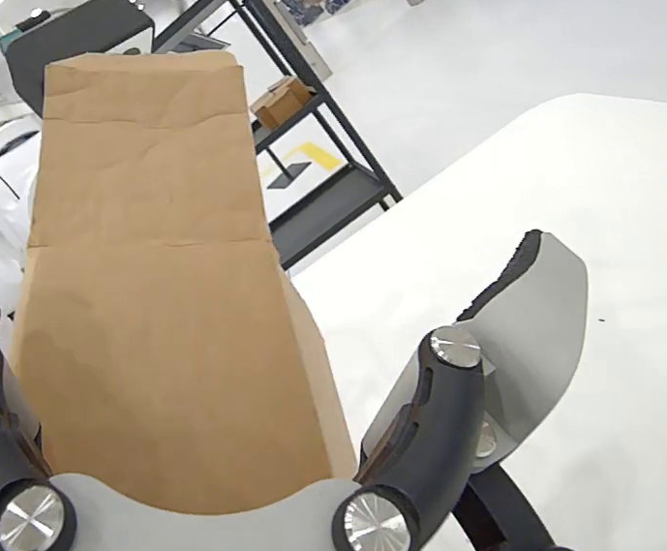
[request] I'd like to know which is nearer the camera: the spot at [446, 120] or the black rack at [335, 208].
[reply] It's the black rack at [335, 208].
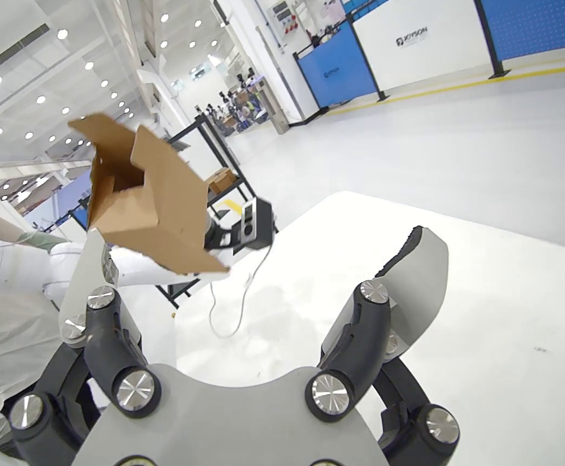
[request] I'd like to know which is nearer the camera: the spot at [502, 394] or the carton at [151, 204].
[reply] It's the carton at [151, 204].
